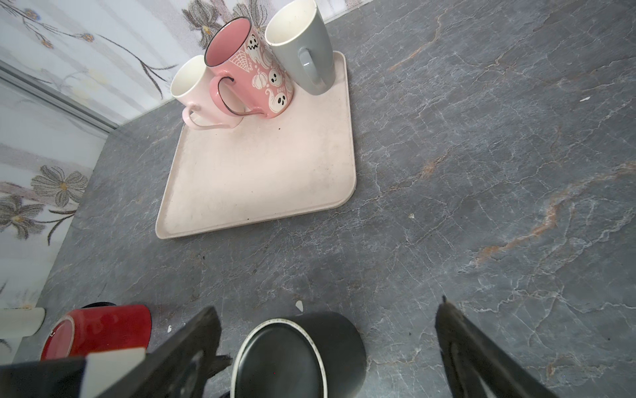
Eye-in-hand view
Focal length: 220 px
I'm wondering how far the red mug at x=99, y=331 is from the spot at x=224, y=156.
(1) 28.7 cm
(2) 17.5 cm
(1) 28.7 cm
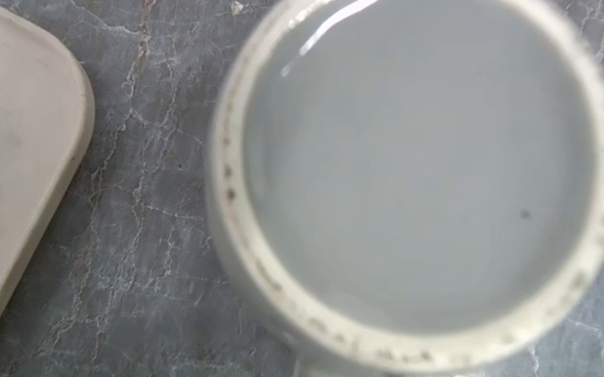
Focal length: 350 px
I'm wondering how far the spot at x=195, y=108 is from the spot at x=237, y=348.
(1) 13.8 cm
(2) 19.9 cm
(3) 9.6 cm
(3) 9.6 cm
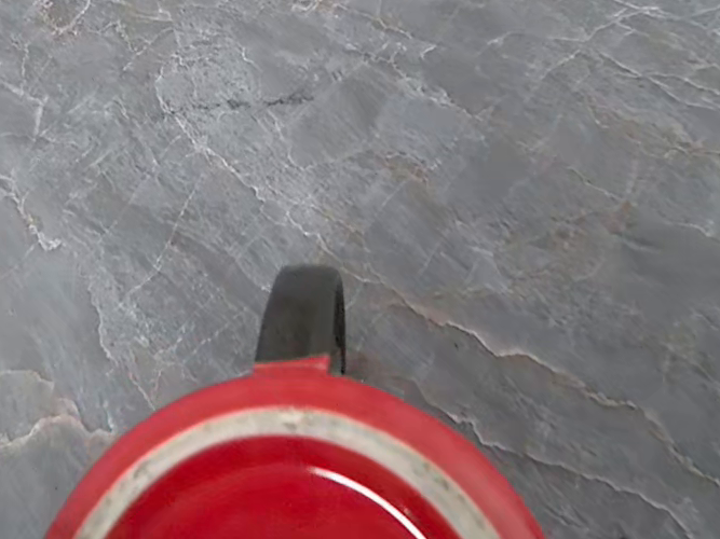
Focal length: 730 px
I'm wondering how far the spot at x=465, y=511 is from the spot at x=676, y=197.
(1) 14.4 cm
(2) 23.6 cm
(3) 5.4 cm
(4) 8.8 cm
(1) 14.4 cm
